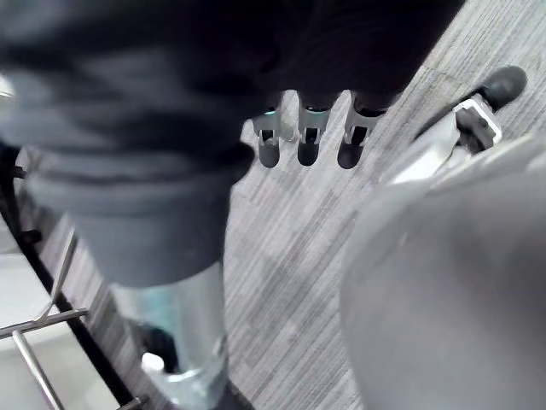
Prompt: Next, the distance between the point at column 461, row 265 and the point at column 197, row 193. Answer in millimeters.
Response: Approximately 142 mm.

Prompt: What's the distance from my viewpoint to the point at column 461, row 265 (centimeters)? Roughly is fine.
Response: Approximately 13 cm.

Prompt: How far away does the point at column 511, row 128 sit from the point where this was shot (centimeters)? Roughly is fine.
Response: Approximately 47 cm.

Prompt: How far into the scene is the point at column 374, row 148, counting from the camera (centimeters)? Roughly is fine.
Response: Approximately 58 cm.

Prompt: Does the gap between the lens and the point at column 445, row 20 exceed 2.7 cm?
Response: Yes.

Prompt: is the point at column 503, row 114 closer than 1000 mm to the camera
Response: Yes.

